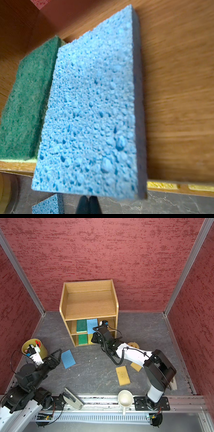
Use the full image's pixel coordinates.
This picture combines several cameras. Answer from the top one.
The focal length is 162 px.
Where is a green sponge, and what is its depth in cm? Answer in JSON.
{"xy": [23, 103], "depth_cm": 15.3}
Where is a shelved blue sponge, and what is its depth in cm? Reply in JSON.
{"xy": [90, 103], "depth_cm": 10.3}
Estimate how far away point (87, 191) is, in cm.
8.2
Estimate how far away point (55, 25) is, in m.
0.22
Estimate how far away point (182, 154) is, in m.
0.08
